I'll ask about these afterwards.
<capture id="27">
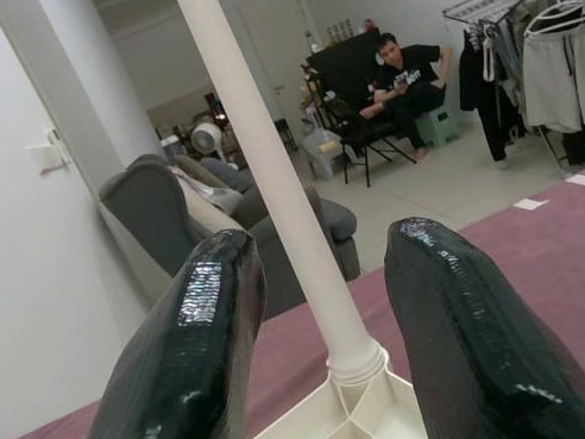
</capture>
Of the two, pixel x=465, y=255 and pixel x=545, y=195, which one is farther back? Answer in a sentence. My answer is pixel x=545, y=195.
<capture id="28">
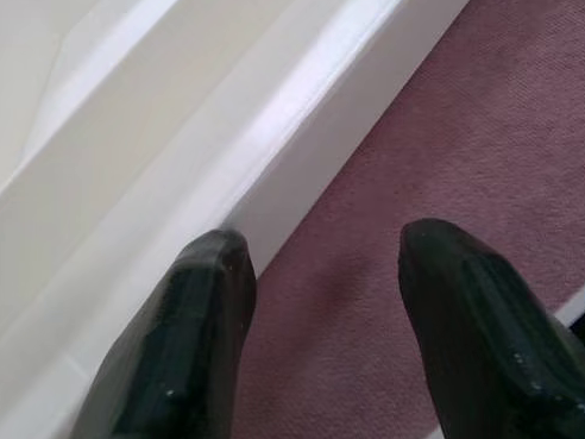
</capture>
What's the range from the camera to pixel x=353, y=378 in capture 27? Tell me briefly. 0.360 meters or so.
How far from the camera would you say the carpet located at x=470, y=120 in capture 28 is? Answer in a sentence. That's 0.135 meters.
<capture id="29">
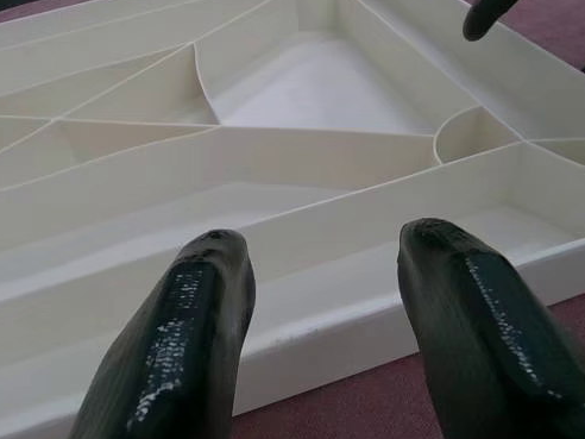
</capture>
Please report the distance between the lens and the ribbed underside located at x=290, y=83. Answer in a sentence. Its depth is about 0.274 meters.
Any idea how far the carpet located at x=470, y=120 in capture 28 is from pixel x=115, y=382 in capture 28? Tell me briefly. 0.114 meters
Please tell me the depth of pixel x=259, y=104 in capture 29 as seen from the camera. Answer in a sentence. It's roughly 0.261 meters from the lens.
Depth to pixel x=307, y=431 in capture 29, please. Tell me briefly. Looks like 0.140 meters.
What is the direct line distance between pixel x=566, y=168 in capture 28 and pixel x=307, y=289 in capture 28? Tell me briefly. Around 0.074 meters, point to point.
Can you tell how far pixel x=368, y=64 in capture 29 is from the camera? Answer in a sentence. The depth is 0.281 meters.
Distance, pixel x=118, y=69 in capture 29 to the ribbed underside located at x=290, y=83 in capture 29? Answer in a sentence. I get 0.094 meters.
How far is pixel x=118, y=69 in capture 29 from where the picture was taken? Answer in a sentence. Pixel x=118, y=69 in capture 29 sits about 0.254 meters away.
